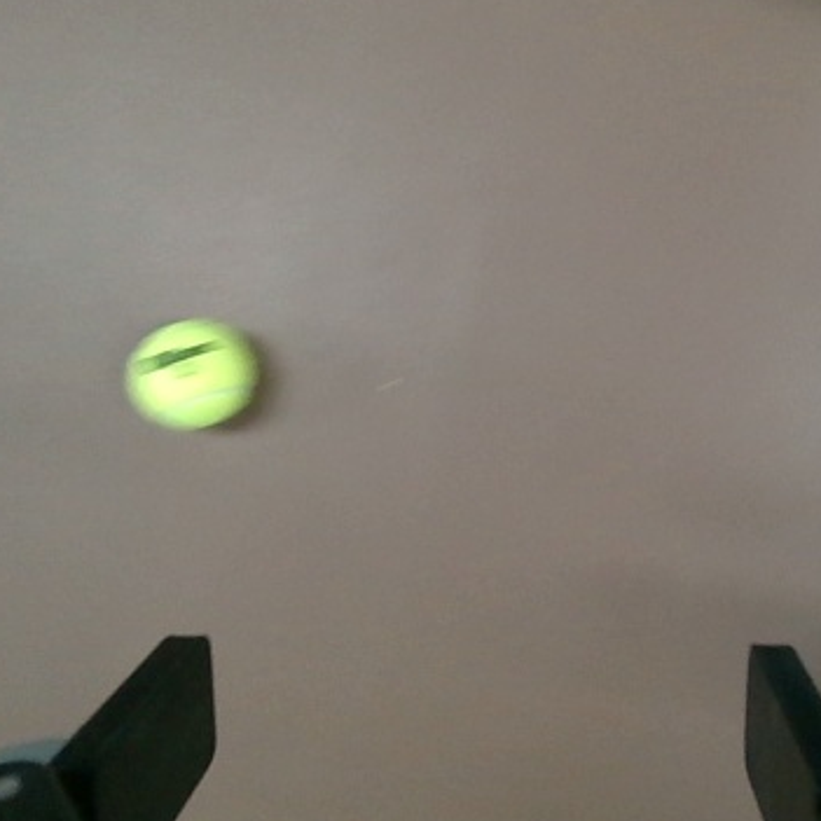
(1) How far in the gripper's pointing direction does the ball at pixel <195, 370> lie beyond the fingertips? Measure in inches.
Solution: 15.5 in.
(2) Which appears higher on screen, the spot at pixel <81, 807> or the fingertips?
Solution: The fingertips.
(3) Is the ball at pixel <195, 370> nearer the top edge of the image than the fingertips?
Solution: Yes.
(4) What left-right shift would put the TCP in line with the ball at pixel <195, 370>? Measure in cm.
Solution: 20.1 cm left.
